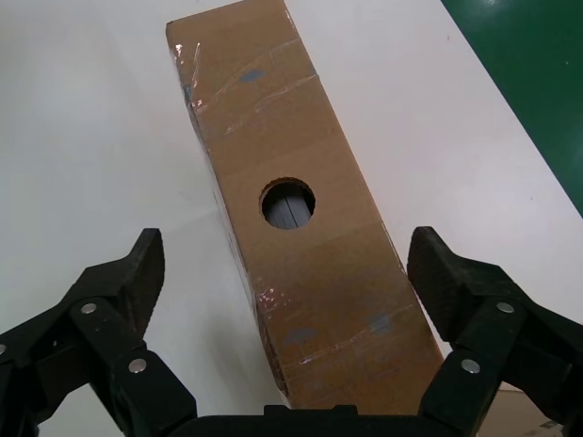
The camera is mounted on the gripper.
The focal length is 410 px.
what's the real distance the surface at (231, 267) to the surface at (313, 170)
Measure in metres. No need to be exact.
0.26

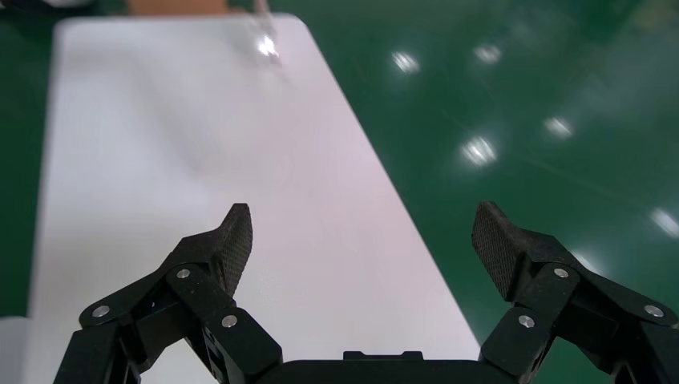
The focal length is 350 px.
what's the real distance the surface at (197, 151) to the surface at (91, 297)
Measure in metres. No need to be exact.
0.29

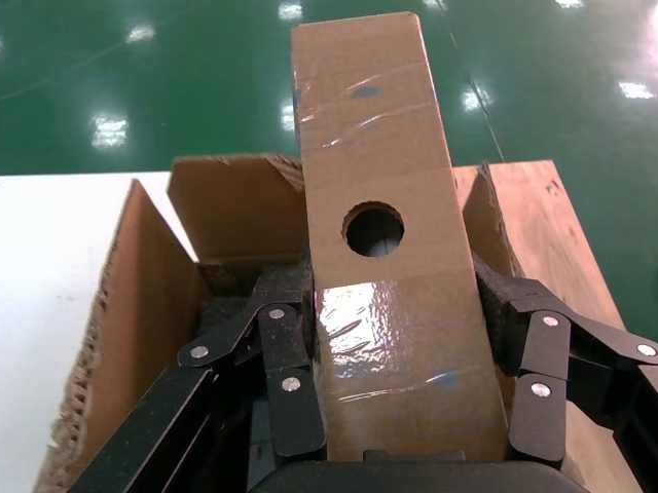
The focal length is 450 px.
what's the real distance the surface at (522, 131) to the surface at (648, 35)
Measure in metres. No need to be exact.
0.86

